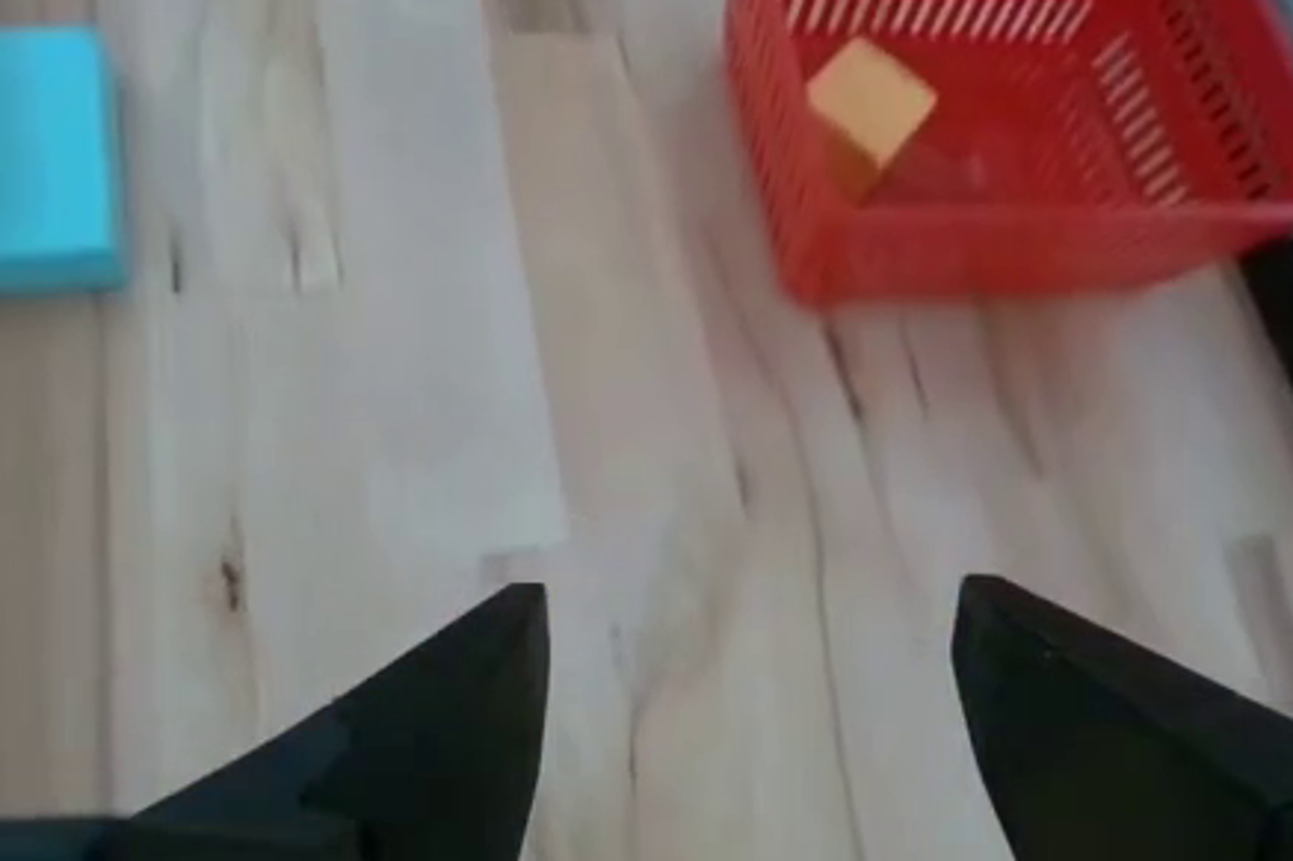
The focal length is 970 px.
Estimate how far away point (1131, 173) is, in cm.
30.3
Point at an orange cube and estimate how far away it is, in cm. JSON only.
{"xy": [868, 102], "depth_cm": 25.1}
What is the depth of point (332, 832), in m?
0.057
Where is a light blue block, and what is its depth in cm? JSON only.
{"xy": [31, 161], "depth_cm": 20.9}
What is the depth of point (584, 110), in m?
0.268
